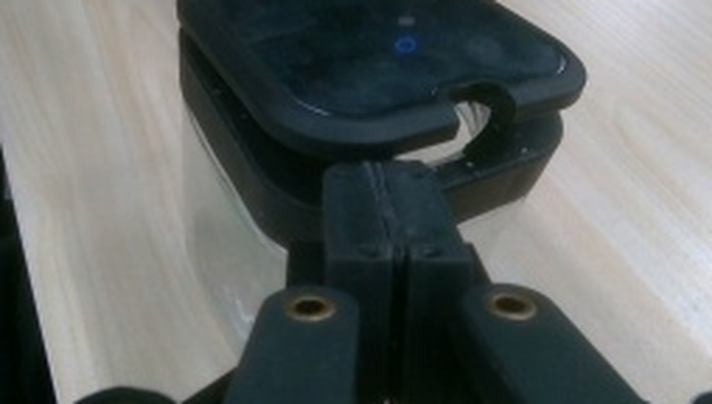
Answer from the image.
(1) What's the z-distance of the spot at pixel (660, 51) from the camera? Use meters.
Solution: About 0.331 m.
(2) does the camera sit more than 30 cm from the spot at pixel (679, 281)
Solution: No.
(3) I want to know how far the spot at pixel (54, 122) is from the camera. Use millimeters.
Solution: 219 mm from the camera.
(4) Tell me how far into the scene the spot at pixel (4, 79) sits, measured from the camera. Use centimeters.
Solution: It's roughly 22.7 cm from the lens.
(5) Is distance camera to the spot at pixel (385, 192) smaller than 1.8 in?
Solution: No.
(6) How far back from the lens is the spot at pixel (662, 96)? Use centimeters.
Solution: 30.4 cm, roughly.
